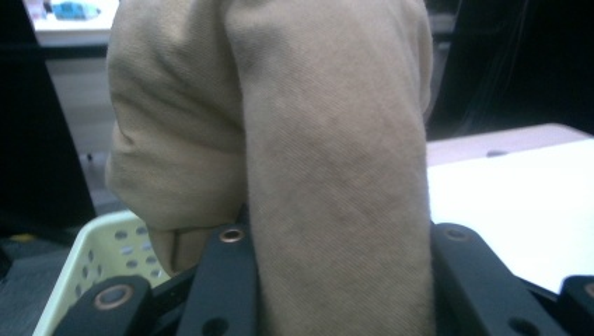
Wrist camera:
1. Give me the depth of the spot at (62,157).
a: 0.487 m
b: 0.259 m
c: 0.138 m
d: 0.918 m
d
2. Find the depth of the tan cloth @ (294,140).
a: 0.061 m
b: 0.035 m
a
3. How far away from the viewer does the spot at (271,195) sit?
a: 0.013 m
b: 0.037 m
c: 0.064 m
d: 0.022 m
c
4. What is the depth value of the spot at (97,234)?
a: 0.103 m
b: 0.225 m
b
5. For my depth test, please say which of the spot at (152,198) and the spot at (526,81) is the farther object.
a: the spot at (152,198)
b: the spot at (526,81)
b
